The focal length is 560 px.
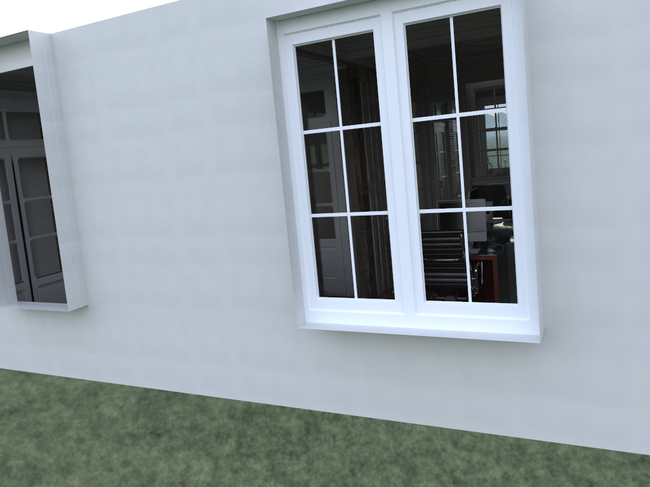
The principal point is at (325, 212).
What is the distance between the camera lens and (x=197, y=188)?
4.22 metres

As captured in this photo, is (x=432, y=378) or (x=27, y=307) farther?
(x=27, y=307)

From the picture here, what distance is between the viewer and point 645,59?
2866 millimetres

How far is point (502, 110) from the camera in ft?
10.2

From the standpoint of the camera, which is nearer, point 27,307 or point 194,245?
point 194,245

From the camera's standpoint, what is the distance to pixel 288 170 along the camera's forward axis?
3.67m

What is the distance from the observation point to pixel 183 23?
4.08m

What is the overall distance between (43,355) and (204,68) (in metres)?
3.21

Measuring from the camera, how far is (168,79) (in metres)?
4.20

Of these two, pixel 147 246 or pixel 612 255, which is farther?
pixel 147 246

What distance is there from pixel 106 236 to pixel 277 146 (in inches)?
72.3

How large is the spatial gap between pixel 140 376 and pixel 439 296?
2811 millimetres

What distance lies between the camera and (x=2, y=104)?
19.6 feet

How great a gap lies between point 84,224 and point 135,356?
1.20 m

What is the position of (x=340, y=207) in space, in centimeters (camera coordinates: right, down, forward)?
(19, -5, 690)

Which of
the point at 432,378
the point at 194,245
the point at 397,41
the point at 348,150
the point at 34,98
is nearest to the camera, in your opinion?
the point at 397,41

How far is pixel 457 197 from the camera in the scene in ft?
35.8

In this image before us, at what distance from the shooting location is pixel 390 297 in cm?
683

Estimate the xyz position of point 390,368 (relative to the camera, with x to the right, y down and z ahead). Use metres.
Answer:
(0.44, 1.03, 3.72)

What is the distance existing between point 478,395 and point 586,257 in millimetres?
1084

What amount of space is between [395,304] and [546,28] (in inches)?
71.1

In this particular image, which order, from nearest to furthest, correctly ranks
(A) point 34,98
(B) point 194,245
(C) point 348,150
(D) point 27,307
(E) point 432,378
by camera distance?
1. (E) point 432,378
2. (B) point 194,245
3. (D) point 27,307
4. (A) point 34,98
5. (C) point 348,150

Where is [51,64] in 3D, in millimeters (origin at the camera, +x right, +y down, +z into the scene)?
(-2269, -1223, 4667)
